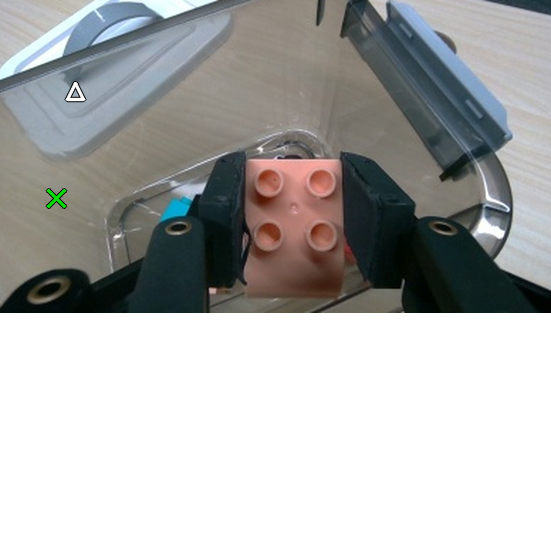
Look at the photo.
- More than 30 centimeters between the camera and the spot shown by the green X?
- No
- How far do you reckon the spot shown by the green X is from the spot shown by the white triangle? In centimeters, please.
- 9.7 centimeters
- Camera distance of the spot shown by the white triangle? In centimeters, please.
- 17.0 centimeters
